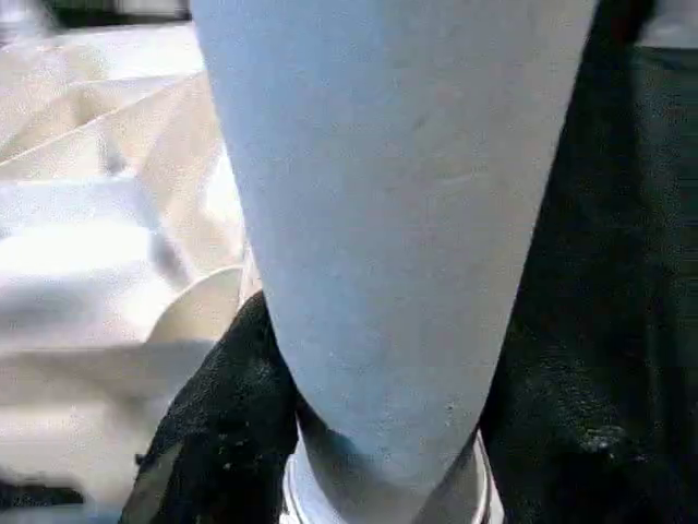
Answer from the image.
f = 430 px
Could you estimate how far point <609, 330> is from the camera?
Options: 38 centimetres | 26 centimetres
26 centimetres
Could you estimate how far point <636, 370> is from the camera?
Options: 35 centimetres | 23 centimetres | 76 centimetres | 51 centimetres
23 centimetres
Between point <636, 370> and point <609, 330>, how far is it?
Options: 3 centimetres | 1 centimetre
3 centimetres
